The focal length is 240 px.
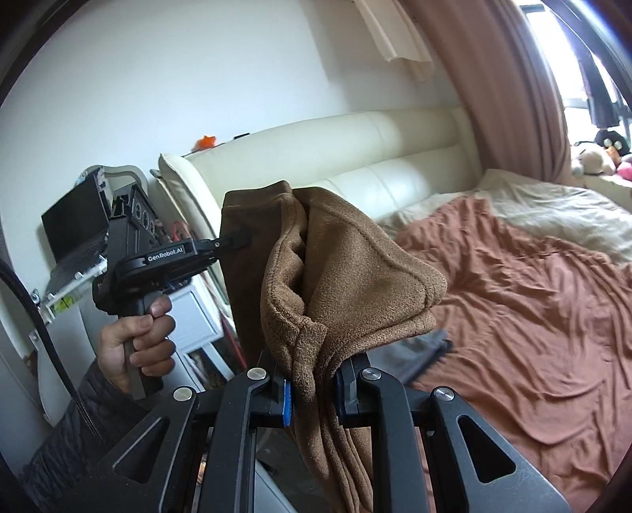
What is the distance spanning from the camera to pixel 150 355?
17.8 cm

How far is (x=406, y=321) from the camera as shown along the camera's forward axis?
0.093m

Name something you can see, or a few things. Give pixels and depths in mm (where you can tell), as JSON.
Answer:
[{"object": "laptop", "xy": [75, 233]}, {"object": "brown garment", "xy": [348, 276], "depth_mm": 102}]

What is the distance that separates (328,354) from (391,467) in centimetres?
4.8

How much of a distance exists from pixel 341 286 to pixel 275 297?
27 mm

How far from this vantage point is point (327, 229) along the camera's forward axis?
11.7 cm

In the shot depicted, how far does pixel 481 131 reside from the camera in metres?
1.027

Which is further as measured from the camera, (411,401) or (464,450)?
(411,401)

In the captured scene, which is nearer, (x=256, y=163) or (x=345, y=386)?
(x=345, y=386)

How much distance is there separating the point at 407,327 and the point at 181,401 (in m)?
0.086

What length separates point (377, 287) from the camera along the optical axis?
0.099m

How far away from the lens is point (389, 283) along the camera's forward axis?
0.323 feet

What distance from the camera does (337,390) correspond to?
0.250 ft

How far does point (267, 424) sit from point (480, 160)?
1585 mm

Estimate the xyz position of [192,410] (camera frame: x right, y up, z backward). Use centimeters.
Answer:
(-3.6, -4.4, -5.9)

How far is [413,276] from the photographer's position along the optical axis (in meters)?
0.099

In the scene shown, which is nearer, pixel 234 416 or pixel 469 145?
pixel 234 416

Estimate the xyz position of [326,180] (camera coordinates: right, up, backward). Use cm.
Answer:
(5.9, 36.1, -102.4)
